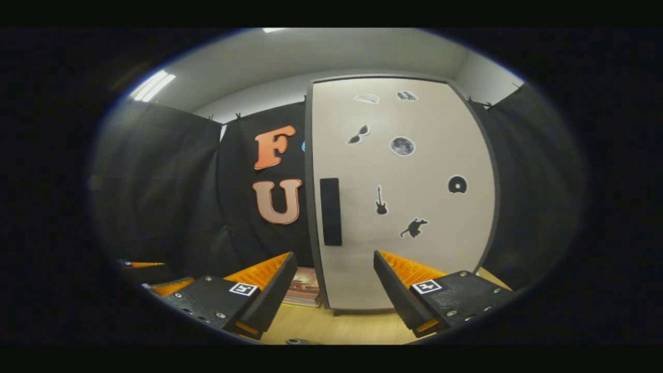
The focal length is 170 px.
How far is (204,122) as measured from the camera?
0.763 meters

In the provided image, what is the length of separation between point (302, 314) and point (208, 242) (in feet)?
2.502

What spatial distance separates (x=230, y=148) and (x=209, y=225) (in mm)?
547

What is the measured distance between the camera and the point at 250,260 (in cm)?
85.3

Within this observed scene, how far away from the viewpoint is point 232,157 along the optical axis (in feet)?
2.706

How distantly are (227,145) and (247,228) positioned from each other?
579 millimetres

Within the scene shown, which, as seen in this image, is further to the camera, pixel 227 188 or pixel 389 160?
pixel 227 188

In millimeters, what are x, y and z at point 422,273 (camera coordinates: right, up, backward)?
(60, -62, -85)

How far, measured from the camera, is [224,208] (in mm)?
816

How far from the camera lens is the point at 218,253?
0.807 meters

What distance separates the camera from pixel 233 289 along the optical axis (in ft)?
0.195

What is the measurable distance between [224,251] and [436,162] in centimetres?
115.1

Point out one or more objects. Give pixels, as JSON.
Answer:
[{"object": "handle", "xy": [330, 212]}]

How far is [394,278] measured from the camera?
86 millimetres

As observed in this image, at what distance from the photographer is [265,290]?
0.235 feet

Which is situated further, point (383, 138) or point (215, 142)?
point (215, 142)

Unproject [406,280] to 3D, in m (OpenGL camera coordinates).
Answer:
(0.046, -0.064, -0.082)

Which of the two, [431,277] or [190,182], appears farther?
[190,182]
